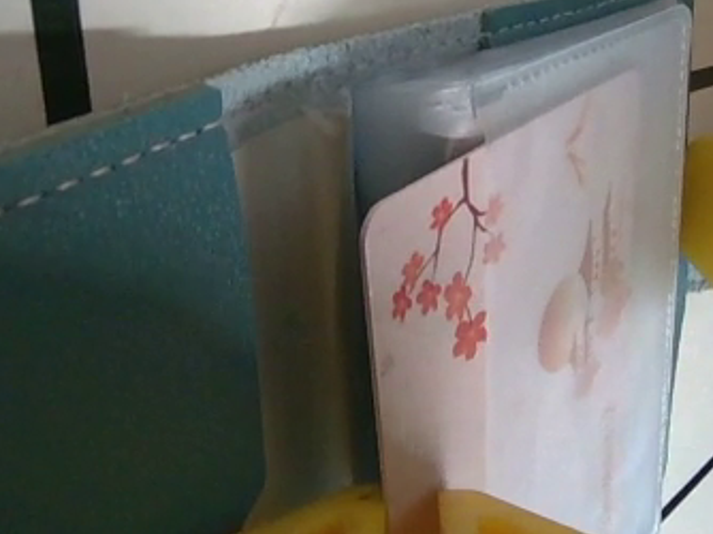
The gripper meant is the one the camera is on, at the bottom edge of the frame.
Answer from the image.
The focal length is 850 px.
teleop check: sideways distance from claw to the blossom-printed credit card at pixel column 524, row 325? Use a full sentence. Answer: The left/right displacement of the blossom-printed credit card at pixel column 524, row 325 relative to the tool tip is 1.3 centimeters to the right.
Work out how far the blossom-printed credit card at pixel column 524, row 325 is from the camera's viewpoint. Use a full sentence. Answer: The picture puts the blossom-printed credit card at pixel column 524, row 325 at a depth of 9.8 centimeters.
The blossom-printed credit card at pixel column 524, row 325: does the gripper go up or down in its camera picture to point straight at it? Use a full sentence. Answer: Going by the hand-eye camera, the hand must shift toward the blossom-printed credit card at pixel column 524, row 325 up.
